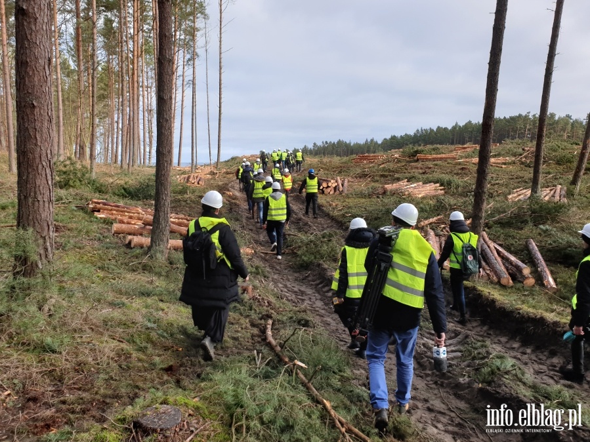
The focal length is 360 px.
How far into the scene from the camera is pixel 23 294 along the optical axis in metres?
4.07

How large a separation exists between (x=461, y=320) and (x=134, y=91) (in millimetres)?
23042

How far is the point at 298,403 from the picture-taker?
347 cm

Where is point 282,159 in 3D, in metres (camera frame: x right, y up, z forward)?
(-1.07, 5.26, 30.53)

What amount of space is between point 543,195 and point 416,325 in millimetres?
13496

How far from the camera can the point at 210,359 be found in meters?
4.23

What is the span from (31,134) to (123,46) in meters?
21.4

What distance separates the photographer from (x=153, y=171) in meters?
26.8

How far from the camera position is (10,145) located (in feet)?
53.9

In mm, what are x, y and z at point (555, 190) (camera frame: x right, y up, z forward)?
(10746, 1256, 14689)

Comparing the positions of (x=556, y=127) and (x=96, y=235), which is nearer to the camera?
(x=96, y=235)

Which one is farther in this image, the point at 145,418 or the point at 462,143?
the point at 462,143

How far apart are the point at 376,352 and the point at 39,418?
3.02m

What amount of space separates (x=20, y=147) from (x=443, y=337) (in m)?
5.16

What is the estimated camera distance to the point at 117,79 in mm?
30380

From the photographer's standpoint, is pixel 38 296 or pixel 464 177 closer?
pixel 38 296

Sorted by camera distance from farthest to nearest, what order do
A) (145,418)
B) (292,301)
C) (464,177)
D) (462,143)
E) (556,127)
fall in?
(462,143)
(556,127)
(464,177)
(292,301)
(145,418)

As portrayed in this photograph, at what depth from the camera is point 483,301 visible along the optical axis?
24.2 feet

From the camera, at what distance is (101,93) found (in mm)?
30926

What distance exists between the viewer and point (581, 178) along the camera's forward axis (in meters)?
15.5

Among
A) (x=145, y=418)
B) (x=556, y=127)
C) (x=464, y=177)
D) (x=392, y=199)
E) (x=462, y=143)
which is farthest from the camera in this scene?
(x=462, y=143)

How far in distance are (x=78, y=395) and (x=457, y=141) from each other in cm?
8554

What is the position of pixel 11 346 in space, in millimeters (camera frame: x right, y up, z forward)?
(-2745, -1218, 3445)
